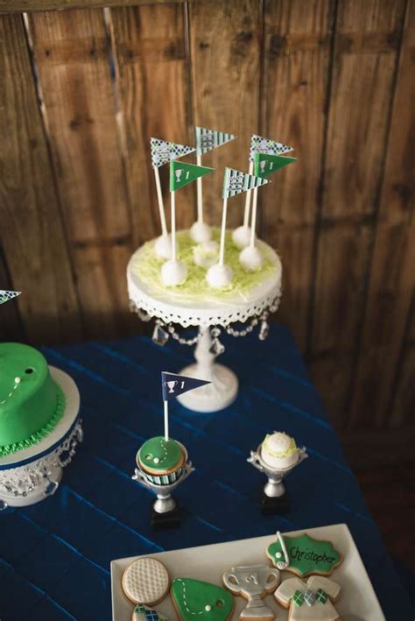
(1) Could you estimate how far the white flag stick at [160, 201] is from the camera in m? Just the number.
Solution: 1.34
(2) Could you estimate how far the pennant flag topper at [178, 384] is from the camera in m? Just the number.
Solution: 1.23
(3) Could you estimate how far the decorated sugar cookie at [304, 555] is from the camera in m? Just the number.
Solution: 1.23
(4) Could you estimate how far the silver footed stand at [274, 481] is from the camera in m? Just the number.
Solution: 1.30
(5) Could you estimate how far the golf ball cookie at [146, 582] is from the camera in m? Just the number.
Solution: 1.21
(6) Whats the length of the silver footed stand at [274, 481]
Use m. Just the number.
Solution: 0.10
(7) From the image, estimate how long the decorated sugar cookie at [304, 555] really is. Use m. Just the number.
Solution: 0.10
(8) Width of the golf ball cookie at [146, 582] please. Use m. Just the number.
Solution: 0.06
